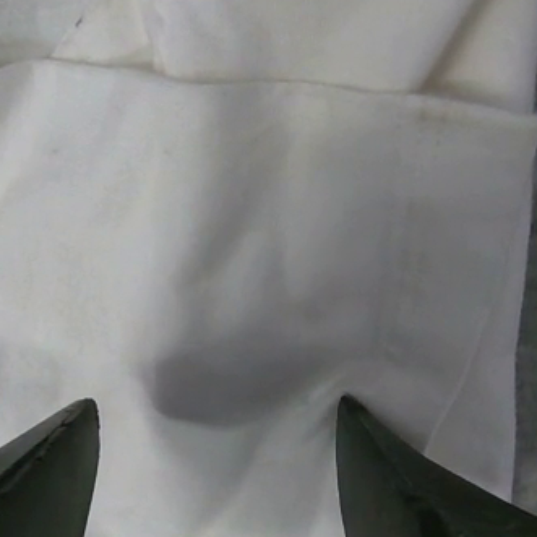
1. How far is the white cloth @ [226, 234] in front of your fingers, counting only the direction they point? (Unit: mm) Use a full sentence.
The fingertips would come level with the white cloth after a forward move of 23 millimetres.
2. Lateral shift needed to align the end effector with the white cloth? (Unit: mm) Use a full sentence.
The horizontal offset in the image from the tool tip to the white cloth is 3 millimetres right.
